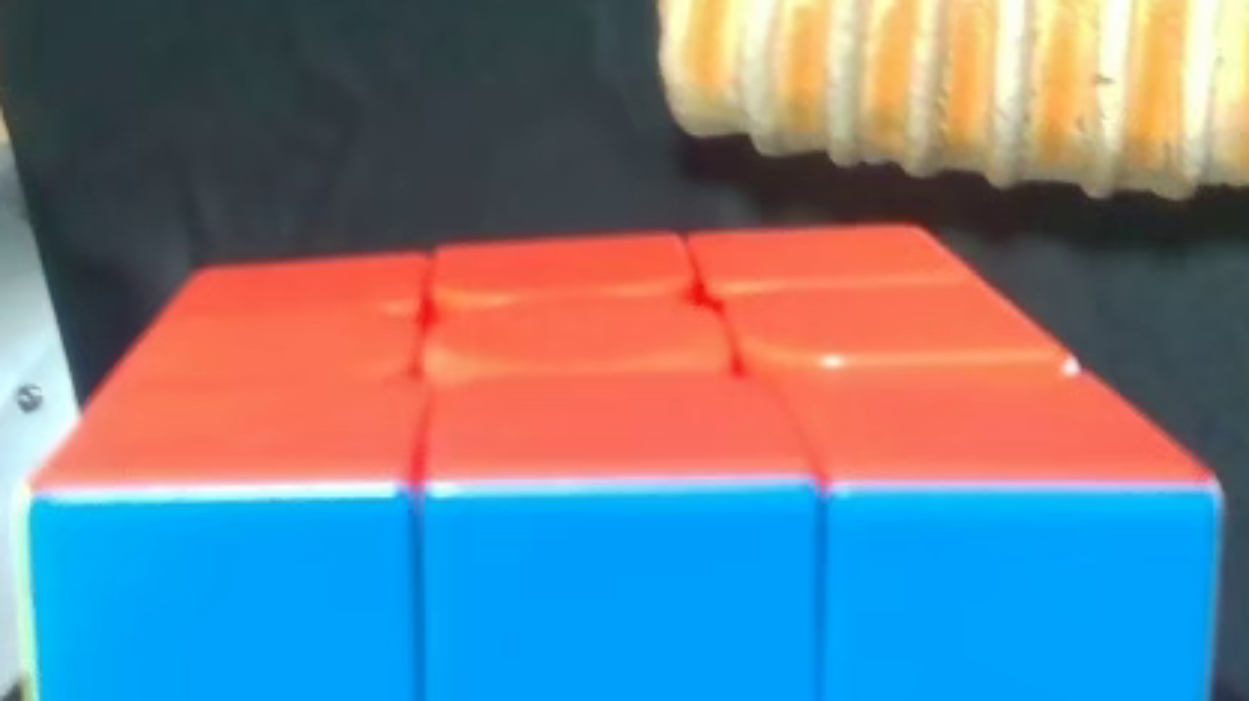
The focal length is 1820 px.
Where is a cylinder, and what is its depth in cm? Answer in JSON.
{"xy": [1115, 31], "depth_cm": 34.0}
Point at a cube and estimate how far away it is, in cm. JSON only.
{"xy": [618, 525], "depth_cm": 8.7}
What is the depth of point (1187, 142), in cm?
34.3
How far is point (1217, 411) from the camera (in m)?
0.365
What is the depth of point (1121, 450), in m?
0.091
